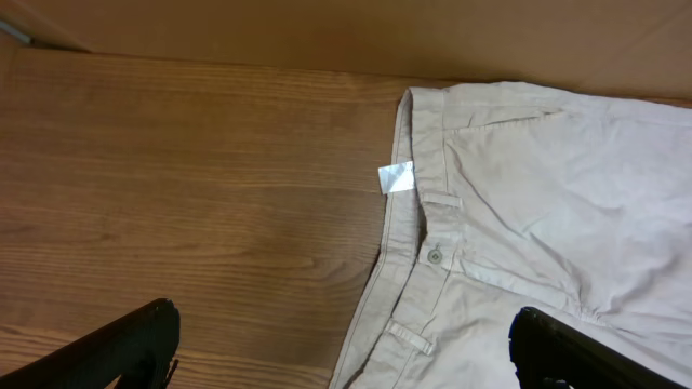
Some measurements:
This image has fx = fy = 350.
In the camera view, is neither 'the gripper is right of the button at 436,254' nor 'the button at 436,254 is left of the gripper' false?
no
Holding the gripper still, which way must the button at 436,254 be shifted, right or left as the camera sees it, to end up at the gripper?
left
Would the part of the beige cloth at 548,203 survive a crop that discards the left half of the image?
yes
